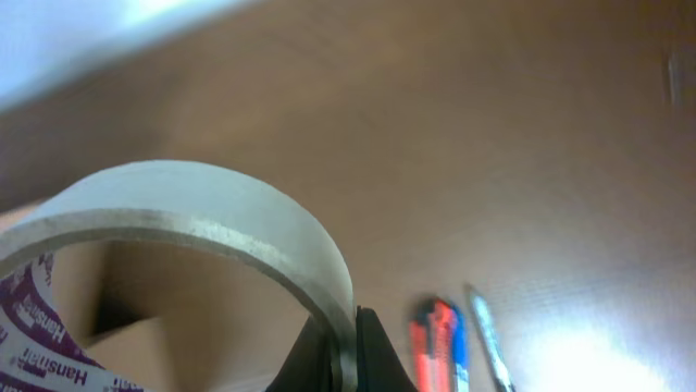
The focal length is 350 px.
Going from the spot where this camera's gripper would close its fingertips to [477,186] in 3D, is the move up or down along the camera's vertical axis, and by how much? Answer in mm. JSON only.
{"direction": "up", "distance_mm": 43}

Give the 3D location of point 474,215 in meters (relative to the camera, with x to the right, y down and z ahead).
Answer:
(0.135, 0.021, 0.368)

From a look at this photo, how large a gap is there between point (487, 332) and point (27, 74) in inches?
22.33

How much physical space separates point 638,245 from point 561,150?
0.387ft

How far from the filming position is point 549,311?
35.2 centimetres

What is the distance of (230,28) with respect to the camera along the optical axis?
1.368ft

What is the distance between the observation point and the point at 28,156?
44.2 cm

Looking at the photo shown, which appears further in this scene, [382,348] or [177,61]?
[177,61]

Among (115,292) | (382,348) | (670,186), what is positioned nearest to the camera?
(382,348)

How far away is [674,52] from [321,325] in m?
0.467

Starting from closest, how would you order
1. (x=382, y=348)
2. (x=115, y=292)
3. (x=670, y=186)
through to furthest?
(x=382, y=348) < (x=670, y=186) < (x=115, y=292)

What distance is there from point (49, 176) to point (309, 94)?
344 millimetres

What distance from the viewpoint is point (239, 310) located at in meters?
0.394

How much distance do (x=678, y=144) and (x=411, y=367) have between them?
13.71 inches

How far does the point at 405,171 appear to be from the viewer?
14.96 inches

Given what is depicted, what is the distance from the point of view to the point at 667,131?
349 mm

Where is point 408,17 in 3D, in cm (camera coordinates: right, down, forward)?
(7.1, -19.6, 39.0)

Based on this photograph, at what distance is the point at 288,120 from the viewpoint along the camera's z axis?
0.401 m

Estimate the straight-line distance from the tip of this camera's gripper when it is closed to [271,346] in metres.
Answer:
0.331

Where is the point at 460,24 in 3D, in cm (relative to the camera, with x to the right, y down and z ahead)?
(12.6, -18.5, 38.2)

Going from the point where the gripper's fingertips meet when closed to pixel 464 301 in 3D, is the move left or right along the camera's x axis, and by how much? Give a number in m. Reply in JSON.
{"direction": "right", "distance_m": 0.124}

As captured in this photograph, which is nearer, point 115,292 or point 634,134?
point 634,134

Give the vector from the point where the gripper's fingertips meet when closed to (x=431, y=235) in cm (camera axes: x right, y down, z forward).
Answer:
(9.1, 0.8, 27.7)

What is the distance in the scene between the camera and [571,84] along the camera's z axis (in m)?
0.363

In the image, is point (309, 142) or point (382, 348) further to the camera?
point (309, 142)

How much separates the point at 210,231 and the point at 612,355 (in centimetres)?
42.6

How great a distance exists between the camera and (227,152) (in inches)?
16.06
